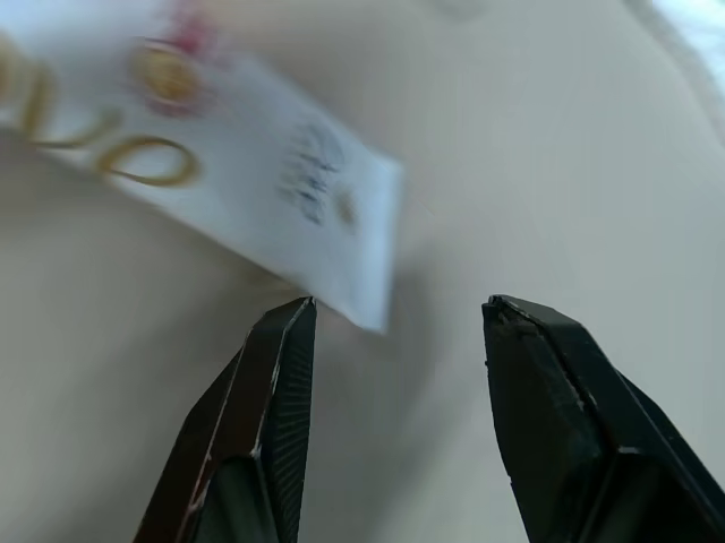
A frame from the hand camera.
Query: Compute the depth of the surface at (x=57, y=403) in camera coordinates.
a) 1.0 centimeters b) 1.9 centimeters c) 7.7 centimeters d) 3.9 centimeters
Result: c) 7.7 centimeters
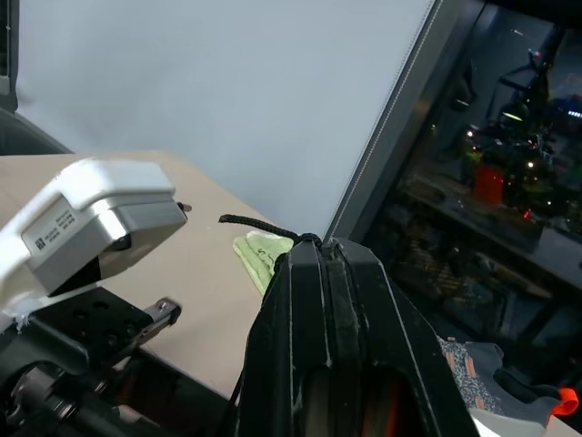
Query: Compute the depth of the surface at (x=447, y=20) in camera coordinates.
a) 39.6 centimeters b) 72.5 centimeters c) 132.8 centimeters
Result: b) 72.5 centimeters
